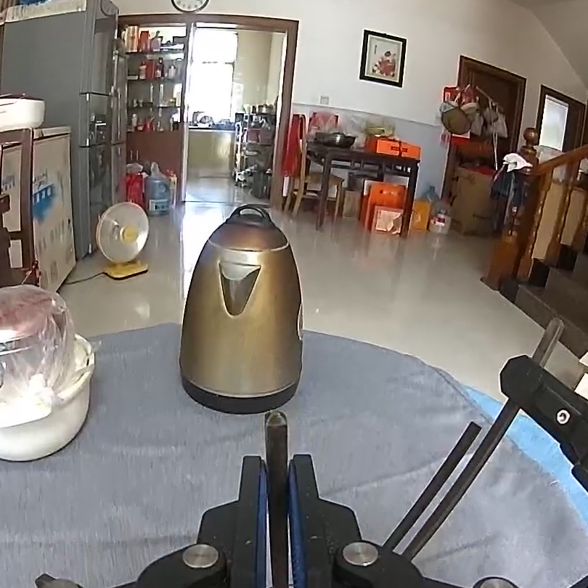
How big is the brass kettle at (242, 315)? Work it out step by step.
Physical size ≈ 24.6 cm
Opposite edges: (239, 412), (246, 205)
Size in pixels = √((246 − 239)² + (412 − 205)²) = 207 px
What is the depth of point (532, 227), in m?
2.630
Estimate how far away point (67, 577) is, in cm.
31.6
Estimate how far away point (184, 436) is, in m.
0.493
